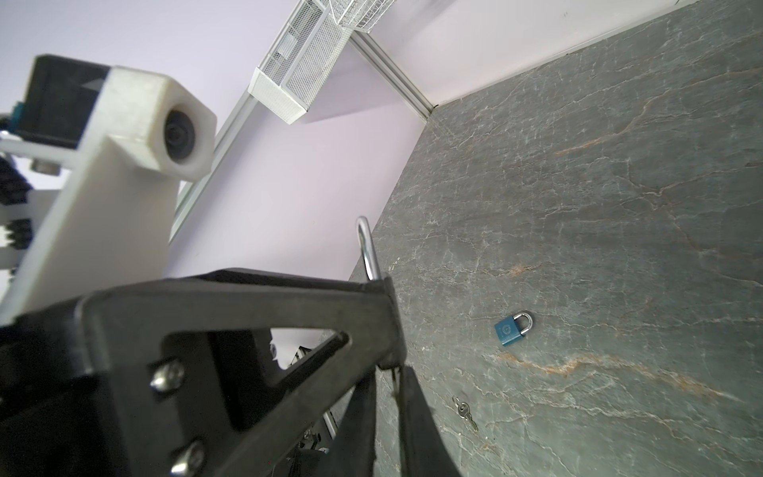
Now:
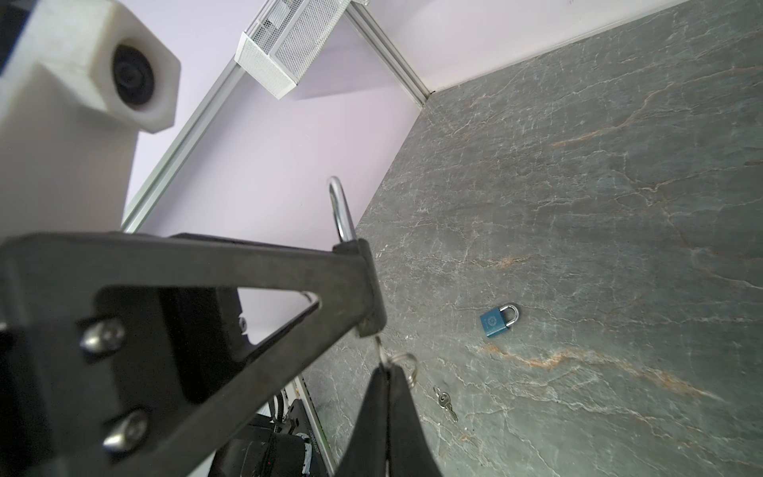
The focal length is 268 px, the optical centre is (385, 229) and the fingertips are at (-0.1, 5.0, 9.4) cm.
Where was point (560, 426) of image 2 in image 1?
[580, 432]
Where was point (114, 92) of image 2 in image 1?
[165, 153]
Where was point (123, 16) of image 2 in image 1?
[173, 88]
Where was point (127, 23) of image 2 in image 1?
[176, 93]
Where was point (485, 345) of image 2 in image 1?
[501, 354]
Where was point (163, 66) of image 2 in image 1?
[203, 122]
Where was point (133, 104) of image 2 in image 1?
[178, 159]
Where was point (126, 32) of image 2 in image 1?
[175, 101]
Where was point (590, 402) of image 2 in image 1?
[608, 407]
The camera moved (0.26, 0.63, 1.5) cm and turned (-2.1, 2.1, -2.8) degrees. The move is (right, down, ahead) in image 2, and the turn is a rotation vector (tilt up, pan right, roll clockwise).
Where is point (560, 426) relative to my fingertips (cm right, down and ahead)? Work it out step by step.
In image 1: (580, 432)
Lens distortion: small, but non-square pixels can throw off triangulation
Estimated depth ≈ 22.9 cm
Right of the camera ≈ 14.9 cm
Down from the camera ≈ 15.8 cm
Offset = (right, down, depth) - fingertips = (14.9, 15.8, 22.9) - (-0.1, 5.0, 9.4) = (15.0, 10.8, 13.5) cm
Between the fingers? no
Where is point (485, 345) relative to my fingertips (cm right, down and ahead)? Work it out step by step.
In image 1: (501, 354)
Lens distortion: small
Without the rotation = (501, 354) rotated by (2.1, -2.1, 2.8) degrees = (482, 346)
Disparity in x = 482 - 485 = -3 px, too small to triangulate
Estimated depth ≈ 30.6 cm
Right of the camera ≈ 11.4 cm
Down from the camera ≈ 12.4 cm
Offset = (right, down, depth) - fingertips = (11.4, 12.4, 30.6) - (-0.1, 5.0, 9.4) = (11.5, 7.4, 21.2) cm
Between the fingers? no
